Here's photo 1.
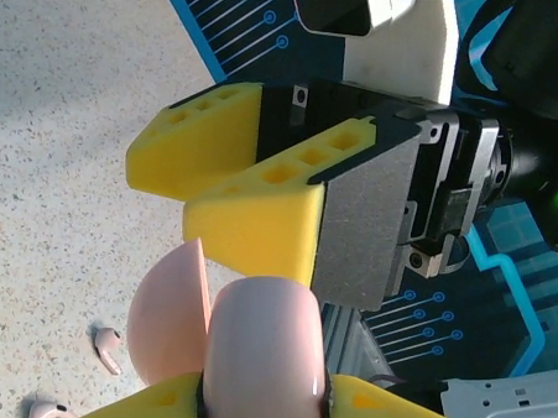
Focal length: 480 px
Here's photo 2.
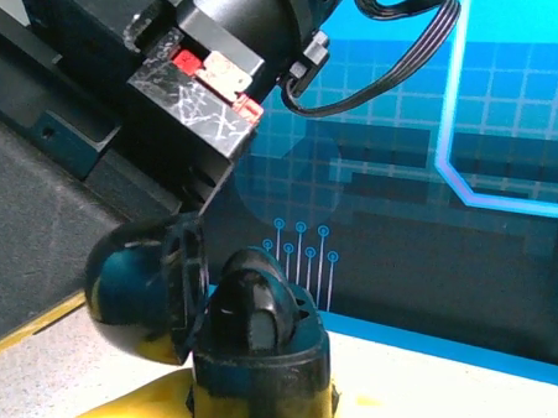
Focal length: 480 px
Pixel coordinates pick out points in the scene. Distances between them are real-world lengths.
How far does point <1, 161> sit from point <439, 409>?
It's about 57.4 centimetres.
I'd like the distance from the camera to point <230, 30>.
It's roughly 11.8 centimetres from the lens.
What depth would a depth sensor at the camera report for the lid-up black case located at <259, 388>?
I'd estimate 6.5 centimetres.
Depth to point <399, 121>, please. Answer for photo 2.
That's 66.4 centimetres.
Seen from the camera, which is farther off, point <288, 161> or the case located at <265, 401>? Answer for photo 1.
I'd go with point <288, 161>.
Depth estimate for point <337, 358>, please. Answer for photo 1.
Close to 65.3 centimetres.
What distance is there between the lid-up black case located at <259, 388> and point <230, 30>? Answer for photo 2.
It's about 8.7 centimetres.
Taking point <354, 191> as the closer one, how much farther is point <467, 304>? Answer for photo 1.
Approximately 60.2 centimetres.
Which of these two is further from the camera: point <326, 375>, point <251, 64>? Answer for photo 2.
point <251, 64>
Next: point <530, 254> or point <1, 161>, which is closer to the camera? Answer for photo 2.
Point <1, 161> sits closer.
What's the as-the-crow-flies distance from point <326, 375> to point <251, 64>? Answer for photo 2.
My estimate is 6.0 centimetres.
